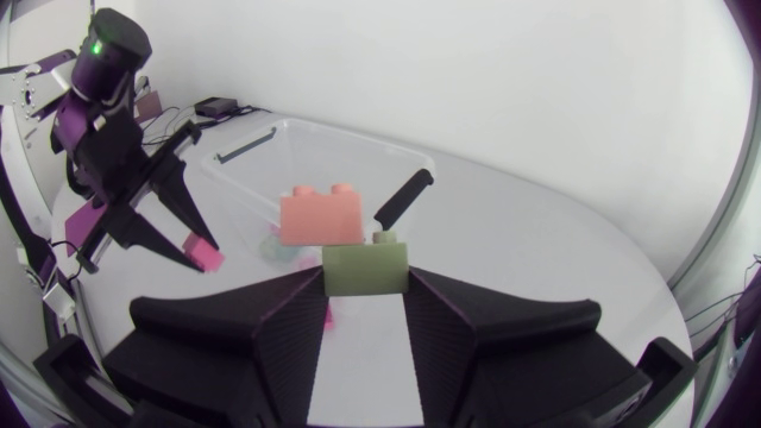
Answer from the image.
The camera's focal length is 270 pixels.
To fit around the orange brick near (321,216), the fingers should spread 2.0 centimetres.
The true length of the orange brick near (321,216), not its pixel size, is 3.2 centimetres.
Between the orange brick near (321,216) and the container, the one that comes first in depth is the orange brick.
Going straight from the container near (356,136) to the green brick near (365,268) covers 30.9 centimetres.
The green brick near (365,268) is at a depth of 9.9 centimetres.
